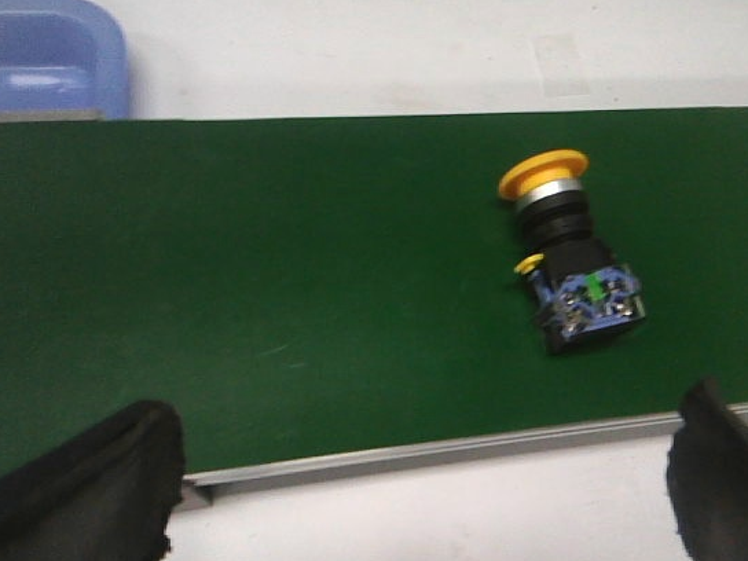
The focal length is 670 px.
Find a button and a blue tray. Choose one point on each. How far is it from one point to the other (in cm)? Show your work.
Button: at (572, 257), depth ≈ 27.5 cm
Blue tray: at (51, 57), depth ≈ 35.8 cm
Gap across the image ≈ 28.0 cm
Depth gap = 35.8 - 27.5 = 8.3 cm
Total distance = sqrt(gap across the image^2 + depth gap^2) = sqrt(28.0^2 + 8.3^2) = 29.2 cm
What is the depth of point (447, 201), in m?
0.30
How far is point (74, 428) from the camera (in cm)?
23.9
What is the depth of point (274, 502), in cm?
30.7
